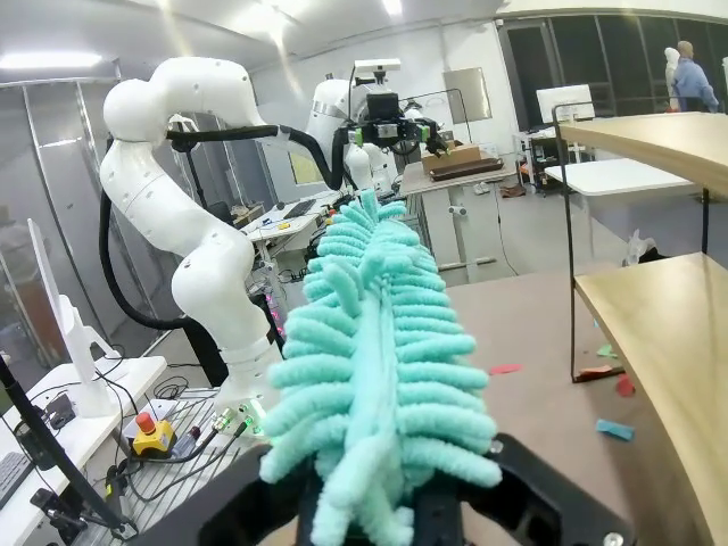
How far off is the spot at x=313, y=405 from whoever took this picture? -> Approximately 93 mm.
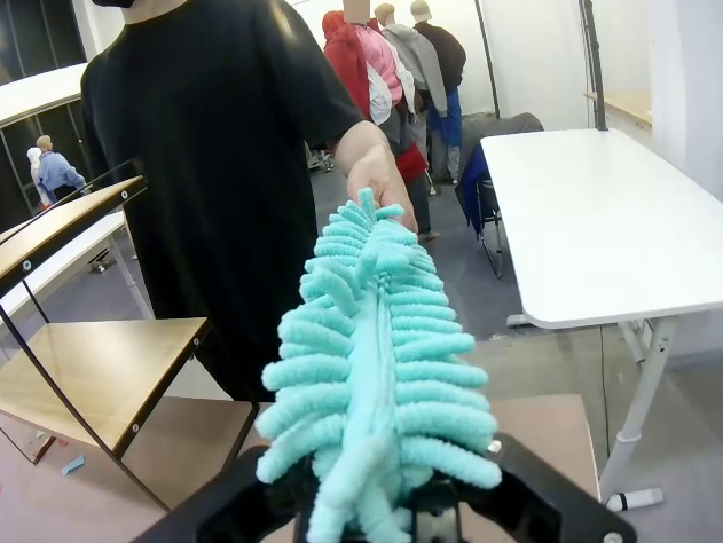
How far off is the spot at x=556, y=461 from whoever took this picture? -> Approximately 363 mm.
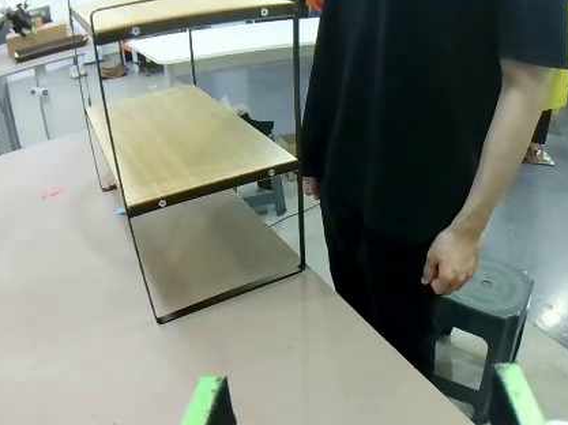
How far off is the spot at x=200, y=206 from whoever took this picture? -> Approximately 815 mm.
